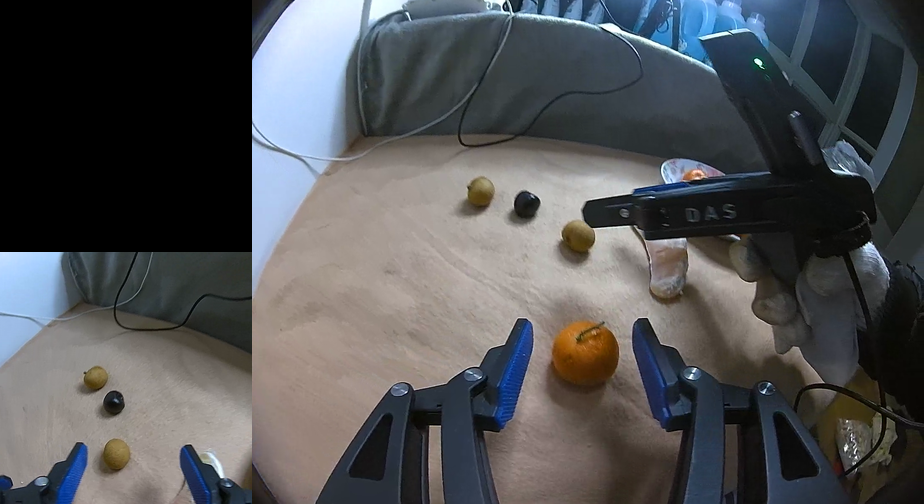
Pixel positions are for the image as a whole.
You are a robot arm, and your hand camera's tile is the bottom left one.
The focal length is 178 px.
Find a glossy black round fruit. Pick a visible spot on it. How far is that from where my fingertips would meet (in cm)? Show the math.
Where the fingertips would meet: at (133, 451), depth ≈ 12.9 cm
Glossy black round fruit: at (113, 402), depth ≈ 18.5 cm
Forward = object depth - fingertip depth = 18.5 - 12.9 = 5.6 cm
Right of the fingertips ≈ -2.0 cm
Down from the fingertips ≈ -3.6 cm
Straight-line distance = √(forward² + right² + down²) = √(5.6² + (-2.0)² + (-3.6)²) = 7.0 cm
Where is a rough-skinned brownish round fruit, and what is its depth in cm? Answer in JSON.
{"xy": [116, 457], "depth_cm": 14.6}
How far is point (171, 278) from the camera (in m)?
0.216
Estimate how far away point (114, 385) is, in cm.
21.8
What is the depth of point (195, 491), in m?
0.080
